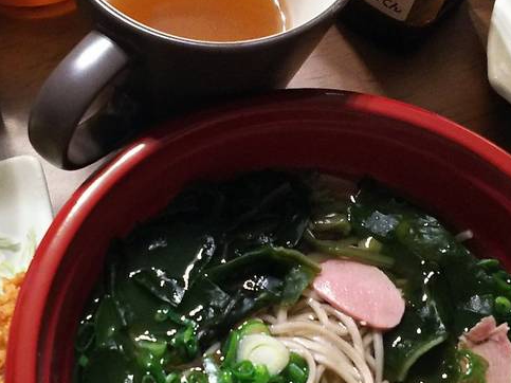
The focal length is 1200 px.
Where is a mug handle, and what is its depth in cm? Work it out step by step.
Position in the image: (74, 104)
Edges: (58, 166), (102, 34)
Size in pixels = sqrt((102 - 58)^2 + (166 - 34)^2) = 139 px
Actual size ≈ 4.4 cm
Depth = focal length * actual size / size in pixels = 1200 * 4.4 / 139 = 38.0 cm
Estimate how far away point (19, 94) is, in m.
0.484
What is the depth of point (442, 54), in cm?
50.3
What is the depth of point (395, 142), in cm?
41.4
